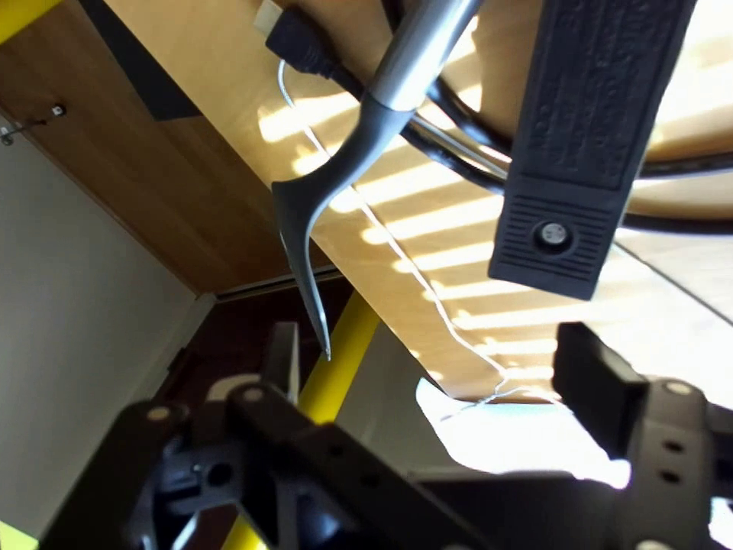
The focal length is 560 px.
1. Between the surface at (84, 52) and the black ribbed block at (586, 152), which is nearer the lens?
The black ribbed block at (586, 152).
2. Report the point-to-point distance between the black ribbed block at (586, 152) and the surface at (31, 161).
192.0 centimeters.
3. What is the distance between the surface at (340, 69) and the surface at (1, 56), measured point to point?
166.1 centimeters.
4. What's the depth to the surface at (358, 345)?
90.7 centimeters.
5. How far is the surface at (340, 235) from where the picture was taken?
34.6 centimeters.
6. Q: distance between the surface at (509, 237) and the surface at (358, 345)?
71.8 centimeters.
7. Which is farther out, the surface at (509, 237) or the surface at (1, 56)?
The surface at (1, 56).
